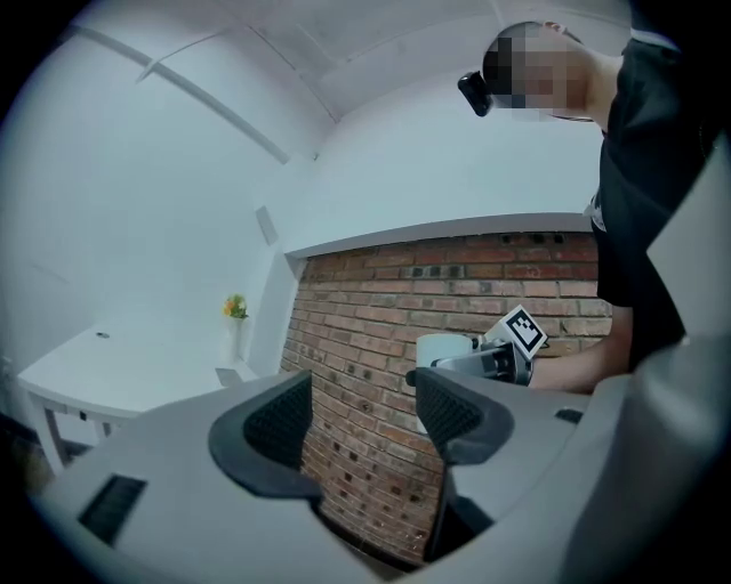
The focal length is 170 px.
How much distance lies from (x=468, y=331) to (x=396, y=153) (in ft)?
2.59

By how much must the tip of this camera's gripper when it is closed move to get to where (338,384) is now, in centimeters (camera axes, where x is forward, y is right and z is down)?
(53.4, -11.1, 33.1)

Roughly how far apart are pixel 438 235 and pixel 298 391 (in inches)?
23.73

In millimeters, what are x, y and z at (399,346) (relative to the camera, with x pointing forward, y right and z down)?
(562, 119, 189)

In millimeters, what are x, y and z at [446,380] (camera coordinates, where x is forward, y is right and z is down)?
(68, 37, 40)

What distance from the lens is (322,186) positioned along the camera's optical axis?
0.91 meters

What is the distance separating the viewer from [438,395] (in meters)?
0.07

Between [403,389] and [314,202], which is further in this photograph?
[314,202]

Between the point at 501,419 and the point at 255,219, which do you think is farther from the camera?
the point at 255,219

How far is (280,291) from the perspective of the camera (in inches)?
36.34

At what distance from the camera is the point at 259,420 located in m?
0.04

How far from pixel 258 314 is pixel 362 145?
112.3cm

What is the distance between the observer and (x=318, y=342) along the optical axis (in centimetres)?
77.5

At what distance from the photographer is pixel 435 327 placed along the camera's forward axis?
1.697 feet

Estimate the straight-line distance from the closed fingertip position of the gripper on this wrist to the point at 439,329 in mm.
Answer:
467

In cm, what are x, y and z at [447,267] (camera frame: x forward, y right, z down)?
(55.3, 28.4, -7.9)

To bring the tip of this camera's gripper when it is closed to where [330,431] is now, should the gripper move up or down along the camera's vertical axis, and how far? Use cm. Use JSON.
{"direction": "down", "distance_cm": 53.5}

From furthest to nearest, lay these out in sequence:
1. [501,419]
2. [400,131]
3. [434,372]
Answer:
[400,131] > [434,372] > [501,419]

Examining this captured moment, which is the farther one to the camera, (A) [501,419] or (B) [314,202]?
(B) [314,202]

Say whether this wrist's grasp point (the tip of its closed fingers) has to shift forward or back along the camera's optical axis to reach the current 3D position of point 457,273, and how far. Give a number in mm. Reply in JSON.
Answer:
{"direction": "forward", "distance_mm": 419}

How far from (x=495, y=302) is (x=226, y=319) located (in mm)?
1171

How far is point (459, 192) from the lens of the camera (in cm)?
45.8

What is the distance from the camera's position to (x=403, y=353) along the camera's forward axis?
1.793 feet

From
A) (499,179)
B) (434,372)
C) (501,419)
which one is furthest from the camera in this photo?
(499,179)

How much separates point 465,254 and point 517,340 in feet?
1.42

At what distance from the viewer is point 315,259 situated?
38.25 inches

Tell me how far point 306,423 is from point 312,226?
0.89 metres
